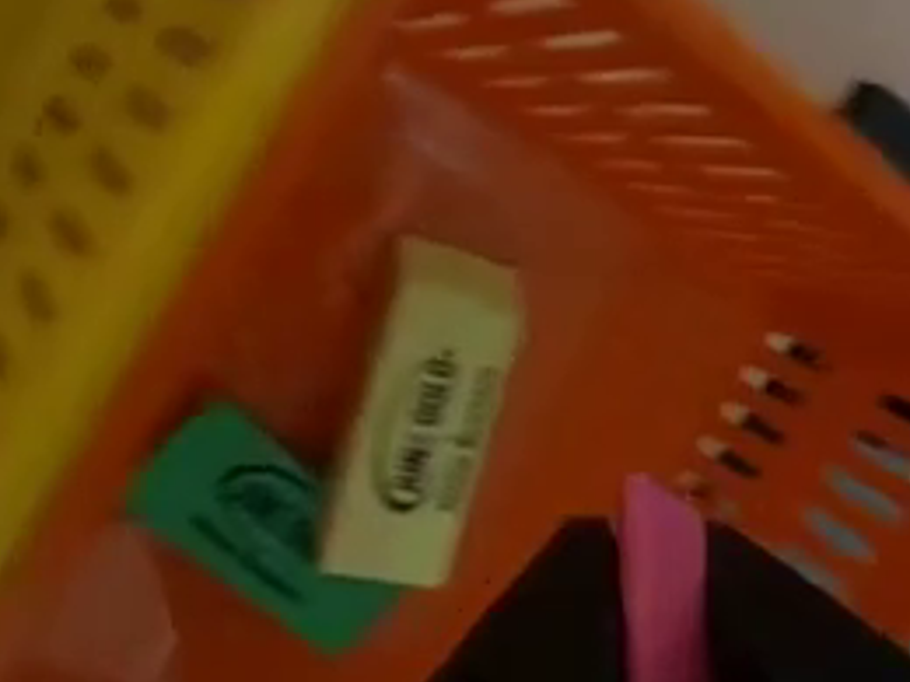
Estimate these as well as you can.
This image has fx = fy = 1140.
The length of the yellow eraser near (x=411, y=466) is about 51 millimetres.
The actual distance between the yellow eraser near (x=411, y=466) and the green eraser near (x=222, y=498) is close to 27 millimetres.
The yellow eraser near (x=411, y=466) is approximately 20 millimetres in width.
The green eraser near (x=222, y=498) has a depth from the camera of 162 millimetres.
